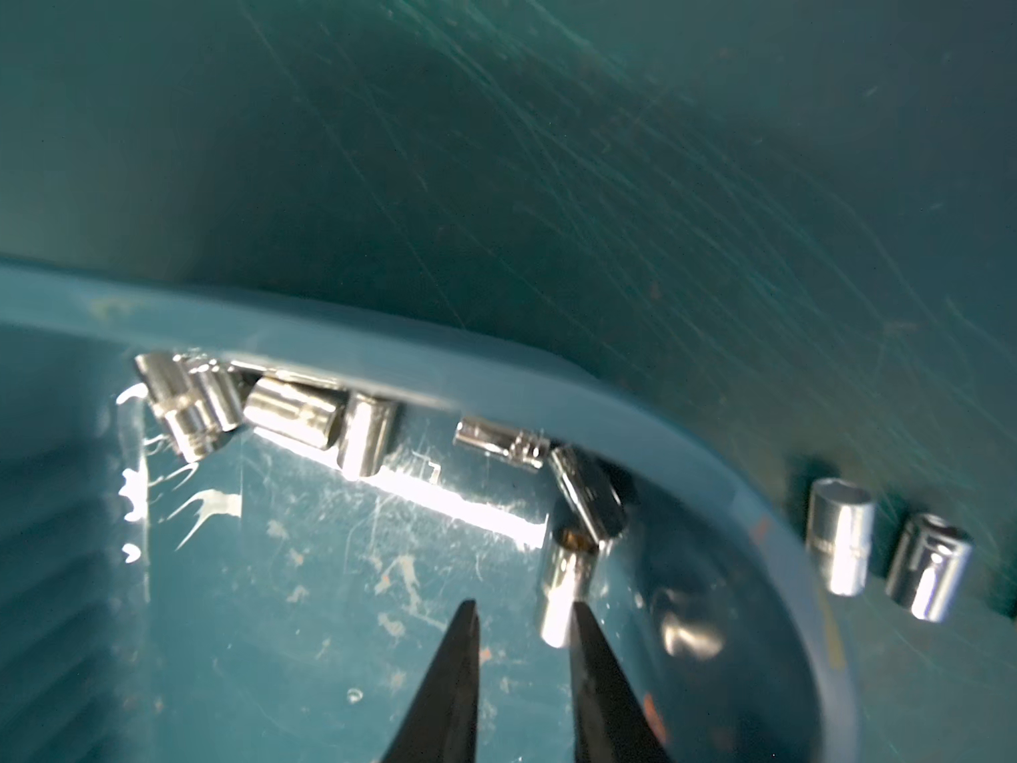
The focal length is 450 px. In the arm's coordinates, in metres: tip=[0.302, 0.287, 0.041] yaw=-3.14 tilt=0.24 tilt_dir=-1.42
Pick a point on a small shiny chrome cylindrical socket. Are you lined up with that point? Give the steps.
Small shiny chrome cylindrical socket: pixel (567, 583)
Going straight down, the gripper lands at: (516, 570)
Gap right in the image ≈ 0.012 m
Gap up in the image ≈ 0.002 m
Image right, in the arm's axes = (cos(yaw), sin(yaw)) = (cos(-3.14), sin(-3.14)) = (-1.000, -0.002)
Image up, in the arm's axes = (-sin(yaw), cos(yaw)) = (0.002, -1.000)
Move = gap right · image right + gap up · image up = 0.012 · (-1.000, -0.002) + 0.002 · (0.002, -1.000) = (-0.012, -0.002) m
New position = tip + move = (0.302, 0.287) + (-0.012, -0.002) = (0.290, 0.285) m
Distance to move = √((-0.012)² + (-0.002)²) = 0.012 m
Lined up (within 0.02 m)? 0.012 < 0.02, so yes
